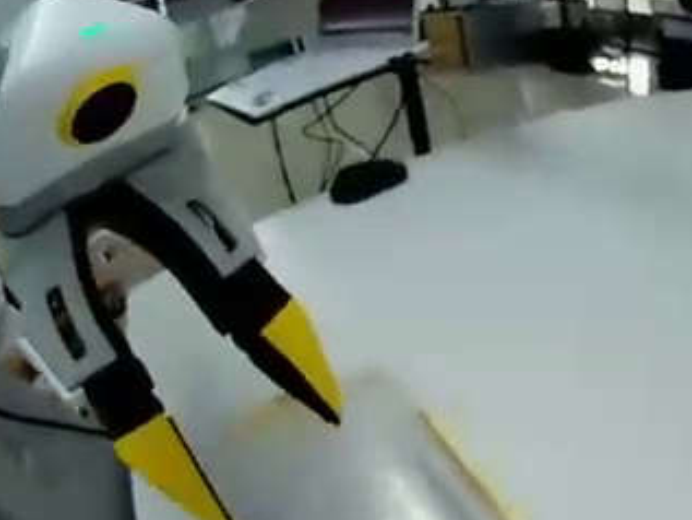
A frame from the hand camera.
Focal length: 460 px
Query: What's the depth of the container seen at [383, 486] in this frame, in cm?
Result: ~23.4 cm.
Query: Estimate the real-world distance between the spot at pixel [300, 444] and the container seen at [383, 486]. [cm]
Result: ~6.5 cm.
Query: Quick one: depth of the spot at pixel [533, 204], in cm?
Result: ~45.0 cm.
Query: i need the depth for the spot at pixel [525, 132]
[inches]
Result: ~25.2 in.
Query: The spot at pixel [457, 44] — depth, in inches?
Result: ~178.7 in.
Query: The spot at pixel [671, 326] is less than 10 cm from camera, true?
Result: Nope.
